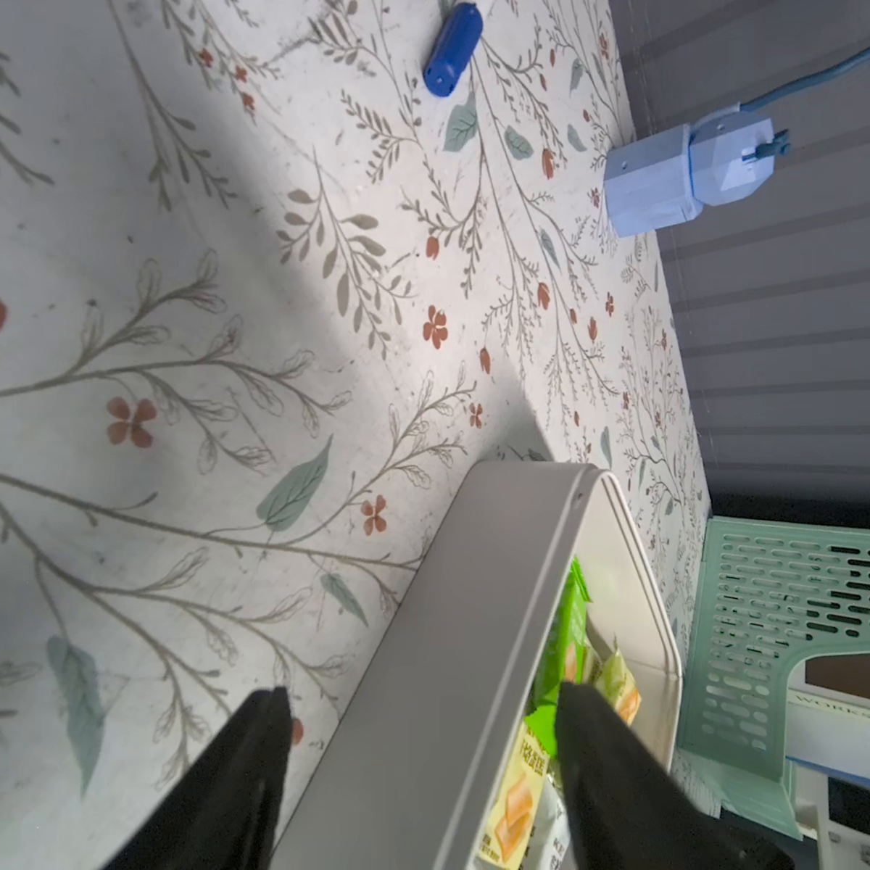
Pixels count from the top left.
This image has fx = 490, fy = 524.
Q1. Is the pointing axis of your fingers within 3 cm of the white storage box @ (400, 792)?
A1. no

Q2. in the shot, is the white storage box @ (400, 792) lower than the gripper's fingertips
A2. yes

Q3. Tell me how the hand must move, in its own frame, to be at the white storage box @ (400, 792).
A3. left: 0.5 cm, then down: 6.6 cm, then forward: 2.2 cm

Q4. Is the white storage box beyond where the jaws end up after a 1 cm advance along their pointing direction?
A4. yes

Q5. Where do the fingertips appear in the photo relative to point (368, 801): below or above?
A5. above

